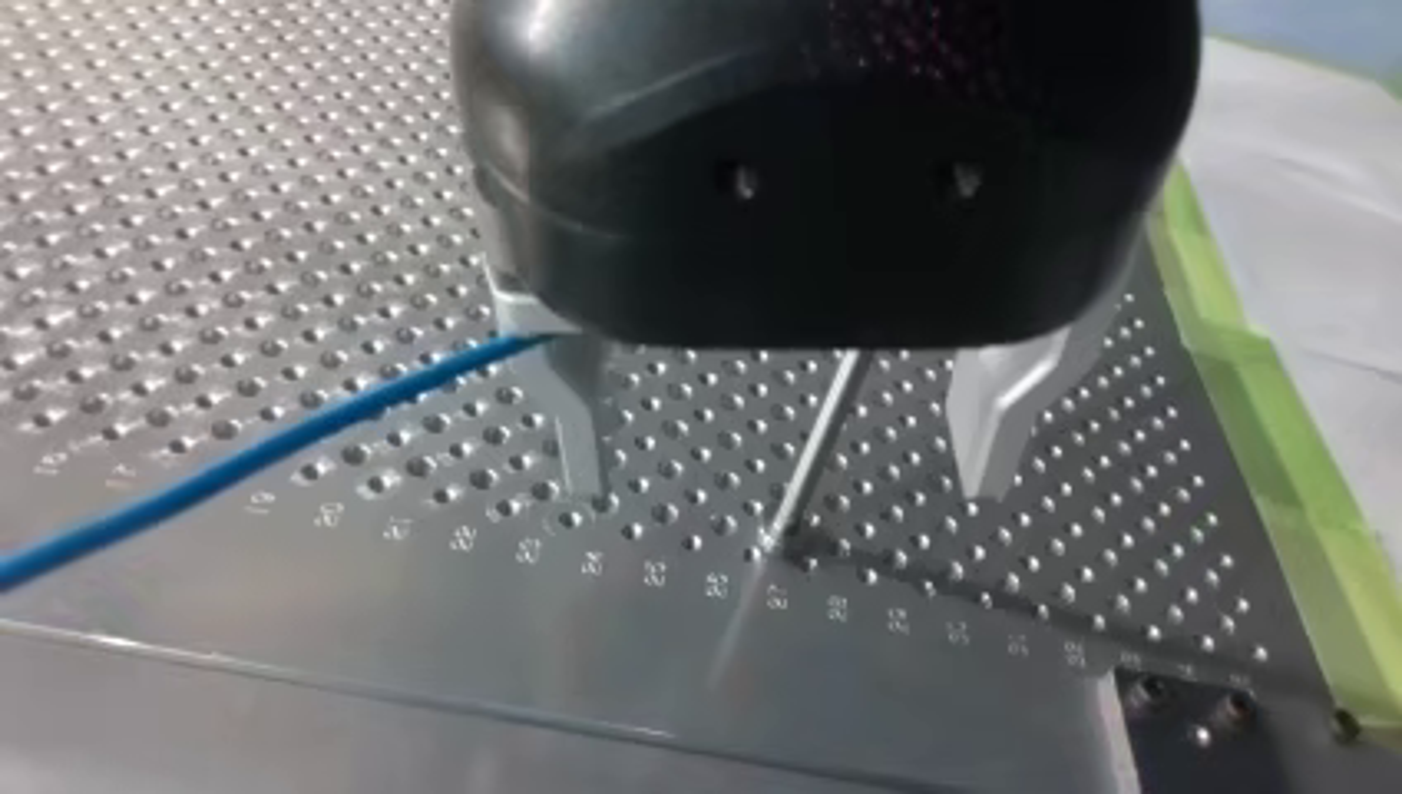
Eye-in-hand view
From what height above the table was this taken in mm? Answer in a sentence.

It's 249 mm up.

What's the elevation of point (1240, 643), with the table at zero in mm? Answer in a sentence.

It's 0 mm up.

